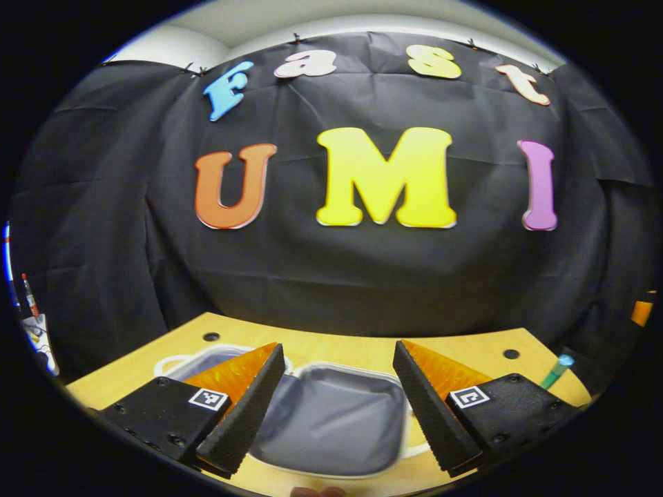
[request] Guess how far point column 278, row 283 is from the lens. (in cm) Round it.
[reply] I'd say 59 centimetres.
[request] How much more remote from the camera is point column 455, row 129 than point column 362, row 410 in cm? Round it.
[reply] Just about 16 centimetres.
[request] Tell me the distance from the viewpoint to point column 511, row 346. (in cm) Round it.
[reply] It's about 39 centimetres away.
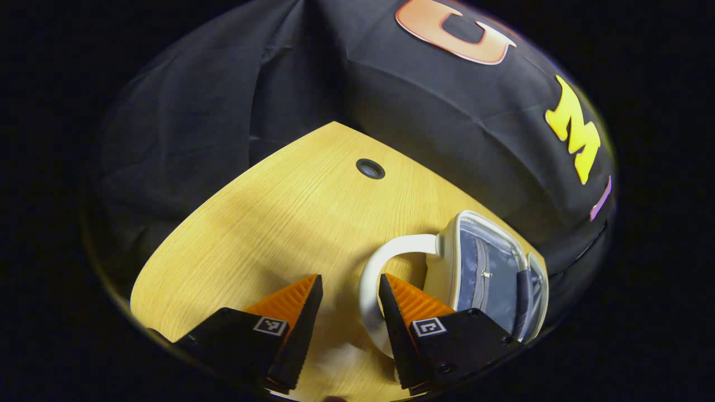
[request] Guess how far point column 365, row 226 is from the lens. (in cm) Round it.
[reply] I'd say 21 centimetres.
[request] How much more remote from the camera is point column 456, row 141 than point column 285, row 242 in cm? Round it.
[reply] Just about 18 centimetres.
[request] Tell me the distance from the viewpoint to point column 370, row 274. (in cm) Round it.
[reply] It's about 13 centimetres away.
